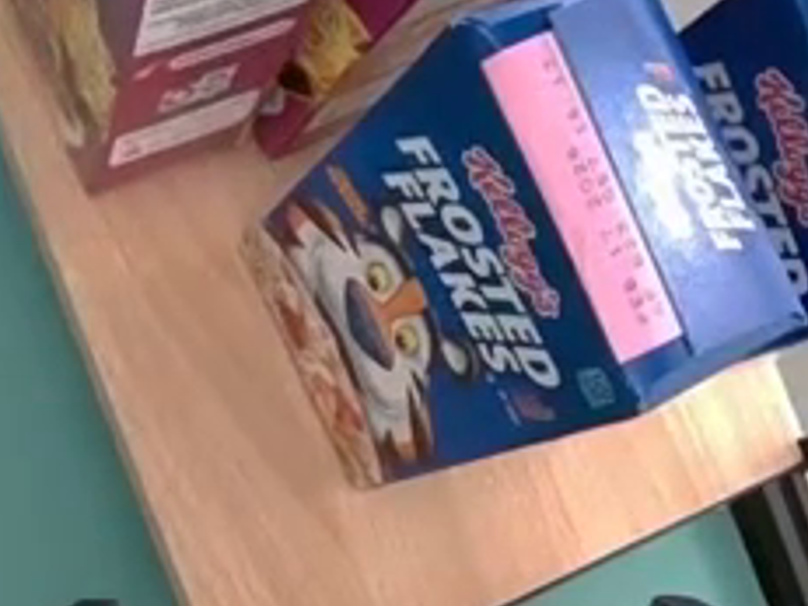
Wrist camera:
Determine the physical width of the blue cereal box at <515, 267>. I need it in cm. Round it. Return JSON.
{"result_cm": 7}
